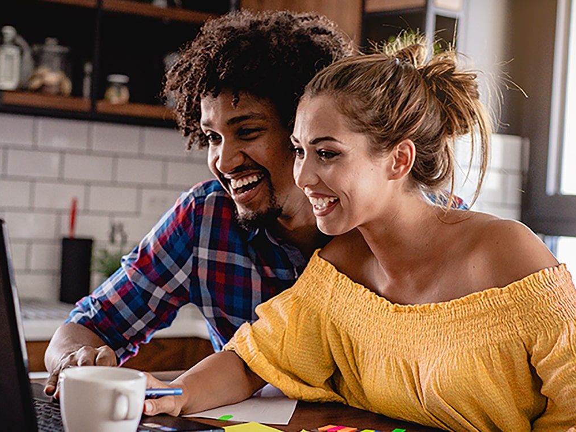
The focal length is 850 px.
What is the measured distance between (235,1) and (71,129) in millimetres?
776

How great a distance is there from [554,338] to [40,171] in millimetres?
2347

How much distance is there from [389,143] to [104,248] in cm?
206

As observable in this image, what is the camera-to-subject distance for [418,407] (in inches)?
48.8

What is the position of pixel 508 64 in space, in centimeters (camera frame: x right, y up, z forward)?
(83, 57, 319)

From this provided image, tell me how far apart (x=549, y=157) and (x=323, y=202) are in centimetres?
197

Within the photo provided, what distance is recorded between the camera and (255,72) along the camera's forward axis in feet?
5.13

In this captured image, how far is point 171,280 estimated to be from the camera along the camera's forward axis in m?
1.79

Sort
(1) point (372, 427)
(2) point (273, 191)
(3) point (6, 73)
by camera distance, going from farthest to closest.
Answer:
(3) point (6, 73) > (2) point (273, 191) > (1) point (372, 427)

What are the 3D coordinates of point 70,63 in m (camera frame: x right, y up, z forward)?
(-0.79, 0.55, 3.07)

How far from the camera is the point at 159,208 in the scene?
331 centimetres

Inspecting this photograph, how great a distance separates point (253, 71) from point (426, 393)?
675 millimetres

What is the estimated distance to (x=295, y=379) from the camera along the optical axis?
1.36 m

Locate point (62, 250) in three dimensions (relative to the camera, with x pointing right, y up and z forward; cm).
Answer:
(-82, -12, 306)

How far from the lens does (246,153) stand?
1555mm

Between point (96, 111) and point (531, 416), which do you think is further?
point (96, 111)

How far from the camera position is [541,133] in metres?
3.10

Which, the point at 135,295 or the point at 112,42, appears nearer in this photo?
the point at 135,295

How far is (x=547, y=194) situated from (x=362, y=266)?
1.85 metres

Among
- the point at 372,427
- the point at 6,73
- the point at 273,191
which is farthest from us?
the point at 6,73

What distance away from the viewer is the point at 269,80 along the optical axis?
1565 mm

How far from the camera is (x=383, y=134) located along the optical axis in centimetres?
132
